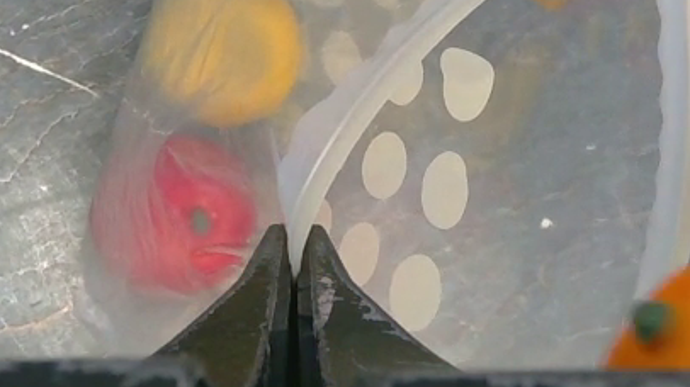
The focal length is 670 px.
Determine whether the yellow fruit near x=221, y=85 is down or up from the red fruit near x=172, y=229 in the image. up
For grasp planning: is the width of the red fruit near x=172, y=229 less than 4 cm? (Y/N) N.
